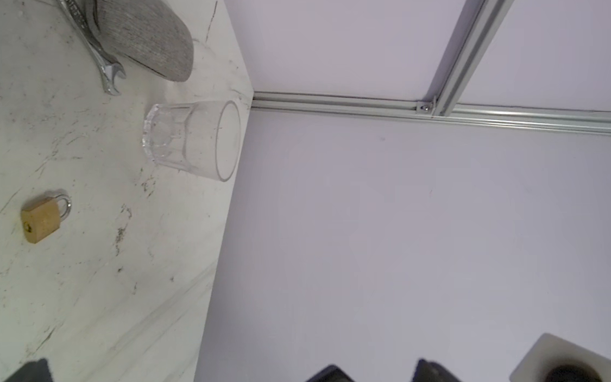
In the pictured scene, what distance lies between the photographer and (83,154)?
0.28 metres

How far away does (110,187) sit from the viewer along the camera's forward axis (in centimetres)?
32.7

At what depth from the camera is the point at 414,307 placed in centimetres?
72.1

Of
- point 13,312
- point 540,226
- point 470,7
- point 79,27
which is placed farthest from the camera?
point 540,226

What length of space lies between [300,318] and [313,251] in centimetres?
12.2

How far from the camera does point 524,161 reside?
781 millimetres

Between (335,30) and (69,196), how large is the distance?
50.1 centimetres

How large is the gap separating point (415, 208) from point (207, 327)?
465mm

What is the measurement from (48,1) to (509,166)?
788 mm

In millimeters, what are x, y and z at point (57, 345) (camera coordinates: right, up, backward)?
(-209, -123, -281)

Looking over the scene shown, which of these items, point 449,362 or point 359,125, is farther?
point 359,125

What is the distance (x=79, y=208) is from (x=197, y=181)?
0.851 feet

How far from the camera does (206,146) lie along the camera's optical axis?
355mm

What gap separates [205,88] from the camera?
20.54 inches

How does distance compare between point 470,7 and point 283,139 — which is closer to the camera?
point 470,7

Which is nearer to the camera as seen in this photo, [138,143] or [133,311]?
[138,143]

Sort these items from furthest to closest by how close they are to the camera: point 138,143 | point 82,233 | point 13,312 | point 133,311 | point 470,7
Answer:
point 470,7
point 133,311
point 138,143
point 82,233
point 13,312

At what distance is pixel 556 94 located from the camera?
0.73m

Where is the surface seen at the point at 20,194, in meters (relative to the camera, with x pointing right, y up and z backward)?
(-0.199, -0.003, -0.225)

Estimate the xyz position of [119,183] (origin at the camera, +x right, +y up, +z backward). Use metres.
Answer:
(-0.188, 0.006, -0.341)

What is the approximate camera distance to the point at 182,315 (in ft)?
1.79

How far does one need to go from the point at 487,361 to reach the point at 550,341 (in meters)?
0.59

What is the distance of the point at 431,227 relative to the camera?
29.78 inches
